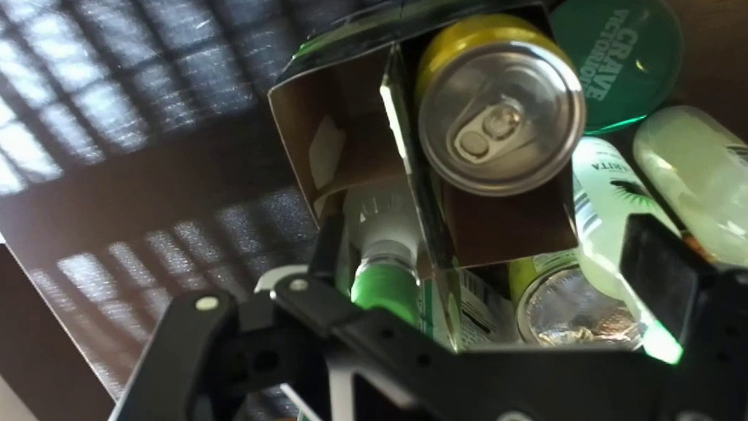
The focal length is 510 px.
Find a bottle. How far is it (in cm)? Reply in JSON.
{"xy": [744, 211], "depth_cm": 22.3}
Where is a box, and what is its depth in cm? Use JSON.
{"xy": [358, 107], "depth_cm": 30.8}
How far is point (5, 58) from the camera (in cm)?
31.7
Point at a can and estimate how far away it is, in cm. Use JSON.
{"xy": [498, 86], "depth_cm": 16.2}
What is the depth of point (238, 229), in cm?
36.9
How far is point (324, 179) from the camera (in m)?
0.23
